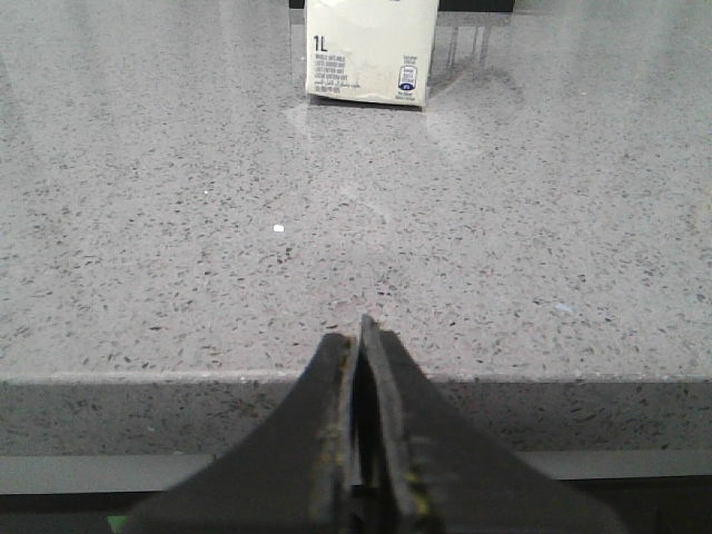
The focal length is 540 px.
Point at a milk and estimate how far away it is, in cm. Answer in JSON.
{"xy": [371, 51], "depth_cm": 31.7}
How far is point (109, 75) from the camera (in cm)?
36.9
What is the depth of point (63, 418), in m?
0.166
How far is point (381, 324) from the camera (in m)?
0.184
